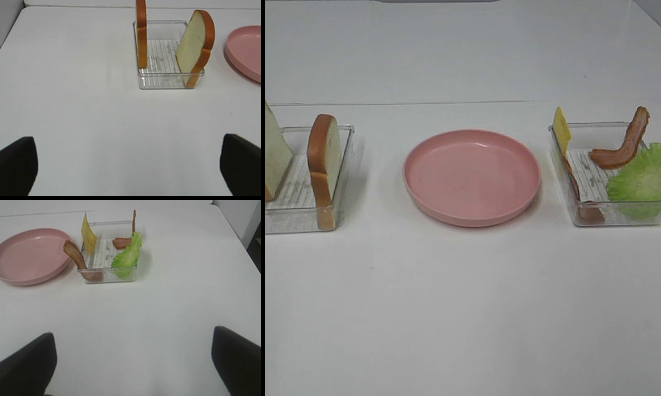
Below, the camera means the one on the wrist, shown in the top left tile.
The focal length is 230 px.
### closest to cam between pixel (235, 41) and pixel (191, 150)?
Pixel (191, 150).

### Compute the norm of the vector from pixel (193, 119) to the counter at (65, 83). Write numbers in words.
Twenty-seven centimetres.

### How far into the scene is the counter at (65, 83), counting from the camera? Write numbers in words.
Forty-nine centimetres.

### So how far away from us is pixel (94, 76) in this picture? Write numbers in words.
Fifty centimetres.

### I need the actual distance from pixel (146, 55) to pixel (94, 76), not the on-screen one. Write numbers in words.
Twelve centimetres.

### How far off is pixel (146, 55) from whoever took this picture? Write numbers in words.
Forty-nine centimetres.

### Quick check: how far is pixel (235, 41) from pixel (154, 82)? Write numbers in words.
Twenty-six centimetres.

